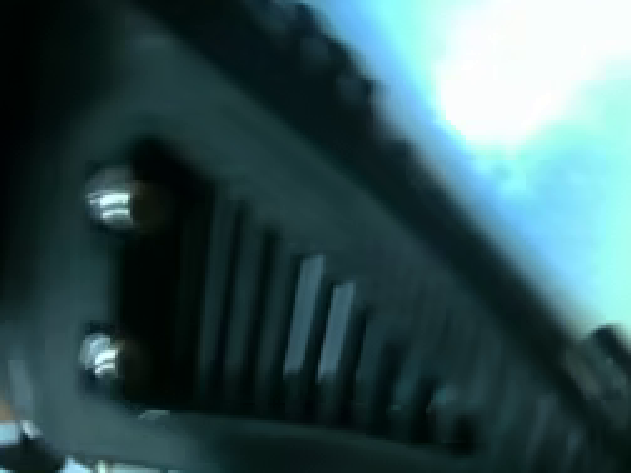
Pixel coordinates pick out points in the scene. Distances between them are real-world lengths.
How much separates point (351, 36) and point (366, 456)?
0.148ft

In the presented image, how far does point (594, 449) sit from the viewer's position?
74mm

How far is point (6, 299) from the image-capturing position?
0.353 ft

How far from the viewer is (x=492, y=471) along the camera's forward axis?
79 millimetres

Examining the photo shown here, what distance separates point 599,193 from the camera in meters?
0.076

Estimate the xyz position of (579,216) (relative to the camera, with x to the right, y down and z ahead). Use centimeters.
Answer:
(2.6, -0.2, 7.7)

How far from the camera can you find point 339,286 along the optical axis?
85mm

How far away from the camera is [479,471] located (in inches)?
3.13

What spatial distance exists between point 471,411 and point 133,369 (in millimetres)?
41

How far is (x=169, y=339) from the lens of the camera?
0.100m

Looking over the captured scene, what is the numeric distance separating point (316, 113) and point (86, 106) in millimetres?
26

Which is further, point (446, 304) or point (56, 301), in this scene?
point (56, 301)

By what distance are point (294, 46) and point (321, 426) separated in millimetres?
41

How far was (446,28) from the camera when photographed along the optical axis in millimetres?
83

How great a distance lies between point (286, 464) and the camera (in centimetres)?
9.2

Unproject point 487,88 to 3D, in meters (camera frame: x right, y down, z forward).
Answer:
(0.017, -0.015, 0.081)

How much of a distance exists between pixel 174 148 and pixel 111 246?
14 mm

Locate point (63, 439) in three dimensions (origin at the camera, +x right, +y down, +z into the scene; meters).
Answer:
(-0.030, 0.025, 0.103)
